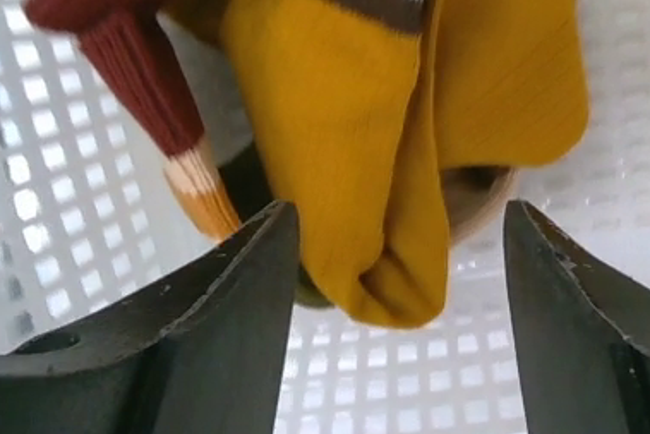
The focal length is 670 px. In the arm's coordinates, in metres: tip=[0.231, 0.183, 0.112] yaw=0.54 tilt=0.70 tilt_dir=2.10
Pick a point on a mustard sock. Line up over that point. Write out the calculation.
Mustard sock: at (333, 91)
Where the gripper would land: (400, 180)
Offset right in the image ≈ -0.018 m
Offset up in the image ≈ 0.025 m
Image right, in the arm's axes = (cos(yaw), sin(yaw)) = (cos(0.54), sin(0.54)) = (0.858, 0.514)
Image up, in the arm's axes = (-sin(yaw), cos(yaw)) = (-0.514, 0.858)
Move = offset right × image right + offset up × image up = -0.018 × (0.858, 0.514) + 0.025 × (-0.514, 0.858) = (-0.028, 0.012) m
Target = tip + move = (0.231, 0.183) + (-0.028, 0.012) = (0.203, 0.195) m
Length of the move = √((-0.028)² + 0.012²) = 0.030 m
Lined up to begin with (within 0.02 m)? 0.030 ≥ 0.02, so no
